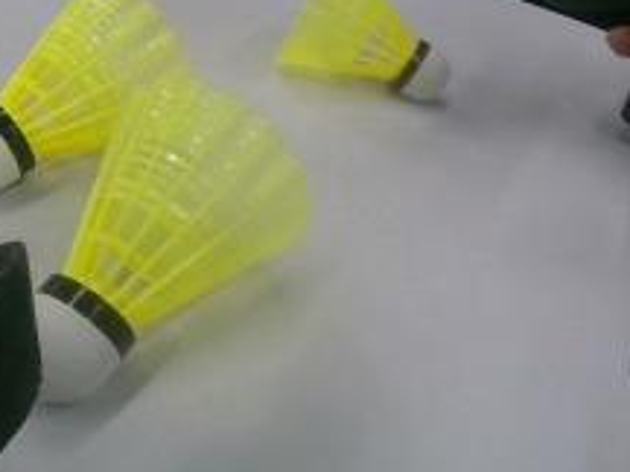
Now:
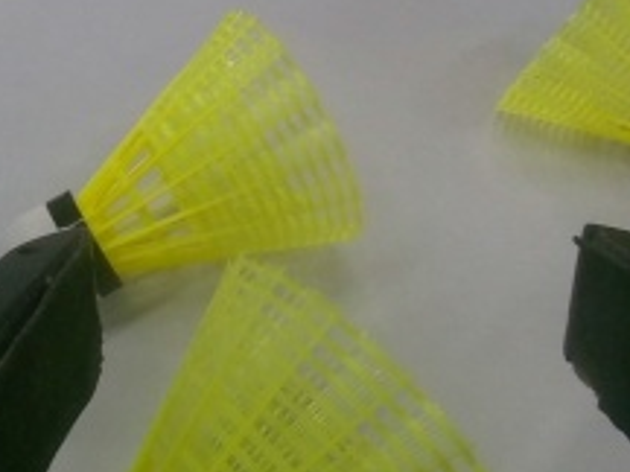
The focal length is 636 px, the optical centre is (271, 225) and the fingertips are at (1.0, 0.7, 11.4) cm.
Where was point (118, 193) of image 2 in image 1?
[27, 94]
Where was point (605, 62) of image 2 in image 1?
[337, 16]
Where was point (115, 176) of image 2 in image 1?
[22, 84]
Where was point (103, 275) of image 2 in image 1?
[23, 152]
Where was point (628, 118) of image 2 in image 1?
[357, 53]
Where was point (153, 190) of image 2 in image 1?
[54, 88]
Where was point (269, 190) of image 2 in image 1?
[137, 80]
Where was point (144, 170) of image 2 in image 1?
[45, 76]
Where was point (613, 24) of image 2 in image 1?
out of view
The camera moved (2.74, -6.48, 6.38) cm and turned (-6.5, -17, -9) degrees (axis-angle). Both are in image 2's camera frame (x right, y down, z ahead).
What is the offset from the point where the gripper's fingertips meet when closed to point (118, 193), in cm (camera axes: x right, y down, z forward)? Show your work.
Match in image 1: (27, 94)
Lens distortion: small
Corrected for the turn = (27, 94) rotated by (6.5, 17, 9) degrees = (250, 6)
Disparity in y = 6 - 193 = -187 px
Pixels from centre = 6 - 225 = -219 px
Depth = (focal length × move down - pixels from centre × move ahead) / disparity = (636 × (-6.48) - (-219) × 6.38) / (-187) = (-4121.28 - (-1397.22)) / (-187) = -2724.06 / (-187) = 14.6 cm
Right of the camera = (x - centre x) × depth / focal length = (118 - 271) × 14.6 / 636 = -3.5 cm
Down from the camera = (y - centre y) × depth / focal length = (193 - 225) × 14.6 / 636 = -0.7 cm
Offset = (right, down, depth) - fingertips = (-3.5, -0.7, 14.6) - (1.0, 0.7, 11.4) = (-4.5, -1.4, 3.2) cm
Between the fingers? no
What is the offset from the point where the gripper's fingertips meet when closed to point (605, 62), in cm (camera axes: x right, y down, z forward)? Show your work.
Match in image 1: (337, 16)
Lens distortion: small
Corrected for the turn = (337, 16) rotated by (6.5, 17, 9) degrees = (592, -60)
Disparity in y = -60 - 62 = -122 px
Pixels from centre = -60 - 225 = -285 px
Depth = (focal length × move down - pixels from centre × move ahead) / disparity = (636 × (-6.48) - (-285) × 6.38) / (-122) = (-4121.28 - (-1818.3)) / (-122) = -2302.98 / (-122) = 18.9 cm
Right of the camera = (x - centre x) × depth / focal length = (605 - 271) × 18.9 / 636 = 9.9 cm
Down from the camera = (y - centre y) × depth / focal length = (62 - 225) × 18.9 / 636 = -4.8 cm
Offset = (right, down, depth) - fingertips = (9.9, -4.8, 18.9) - (1.0, 0.7, 11.4) = (8.9, -5.5, 7.5) cm
Between the fingers? no
